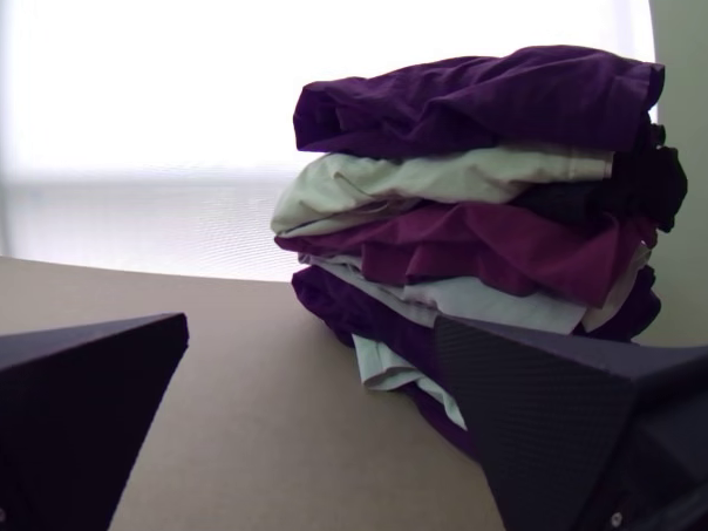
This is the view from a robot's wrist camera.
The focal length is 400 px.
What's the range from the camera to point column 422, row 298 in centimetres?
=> 28.4
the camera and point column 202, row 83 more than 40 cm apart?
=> Yes
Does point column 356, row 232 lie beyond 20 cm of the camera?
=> Yes
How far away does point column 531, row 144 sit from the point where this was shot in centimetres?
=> 22.0
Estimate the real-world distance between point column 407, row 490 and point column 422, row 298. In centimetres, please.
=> 13.4
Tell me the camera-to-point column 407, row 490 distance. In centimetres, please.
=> 23.0
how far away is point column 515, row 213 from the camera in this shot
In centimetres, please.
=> 22.2
